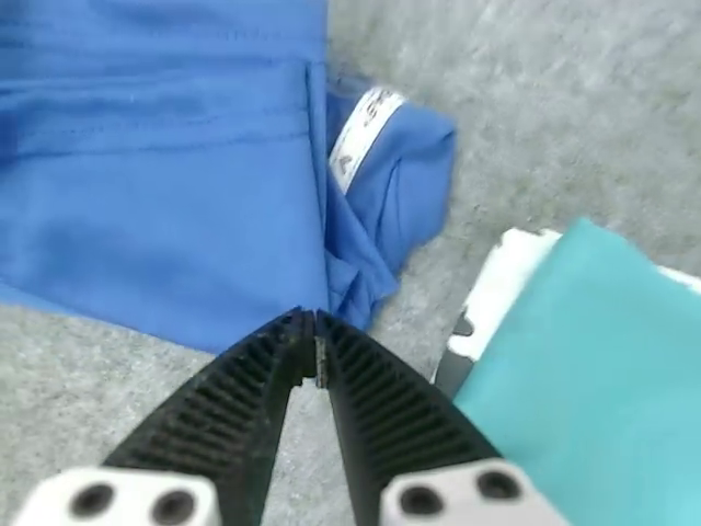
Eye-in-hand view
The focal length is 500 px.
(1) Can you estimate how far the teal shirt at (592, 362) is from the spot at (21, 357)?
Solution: Around 196mm.
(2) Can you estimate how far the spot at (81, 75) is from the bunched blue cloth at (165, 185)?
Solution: Around 39mm.
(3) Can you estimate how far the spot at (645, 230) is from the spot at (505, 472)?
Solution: Around 131mm.
